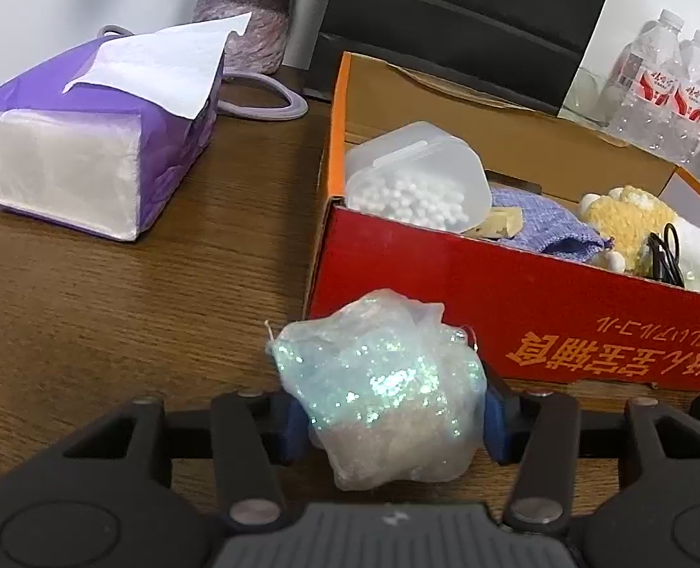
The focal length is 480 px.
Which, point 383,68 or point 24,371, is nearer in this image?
point 24,371

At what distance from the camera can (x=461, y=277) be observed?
0.533ft

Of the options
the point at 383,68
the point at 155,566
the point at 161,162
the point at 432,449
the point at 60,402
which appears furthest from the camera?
the point at 383,68

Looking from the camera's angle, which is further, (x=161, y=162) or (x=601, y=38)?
(x=601, y=38)

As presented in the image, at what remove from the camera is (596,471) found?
0.174m

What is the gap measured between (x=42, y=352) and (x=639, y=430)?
193 millimetres

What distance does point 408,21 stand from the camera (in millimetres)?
395

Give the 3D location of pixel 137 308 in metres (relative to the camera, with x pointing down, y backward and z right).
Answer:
(0.011, -0.190, -0.090)

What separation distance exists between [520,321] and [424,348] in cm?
6.7

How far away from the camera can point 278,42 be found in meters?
0.446

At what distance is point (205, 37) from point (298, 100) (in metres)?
0.192

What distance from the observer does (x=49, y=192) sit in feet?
0.648

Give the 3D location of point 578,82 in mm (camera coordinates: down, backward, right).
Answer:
(-244, -500, 274)

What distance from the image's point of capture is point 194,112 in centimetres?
20.1

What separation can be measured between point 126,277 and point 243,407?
5.18 inches

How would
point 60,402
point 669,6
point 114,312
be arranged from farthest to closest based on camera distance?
point 669,6 > point 114,312 > point 60,402

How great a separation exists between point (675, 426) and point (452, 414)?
5.7cm

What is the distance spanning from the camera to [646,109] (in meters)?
0.479

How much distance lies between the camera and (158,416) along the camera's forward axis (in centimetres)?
9.1

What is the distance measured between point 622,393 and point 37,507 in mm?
245

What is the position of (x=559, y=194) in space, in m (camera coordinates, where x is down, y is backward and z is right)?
(-0.078, -0.390, 0.184)

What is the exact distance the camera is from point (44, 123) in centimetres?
17.5

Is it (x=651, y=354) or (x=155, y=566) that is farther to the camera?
(x=651, y=354)
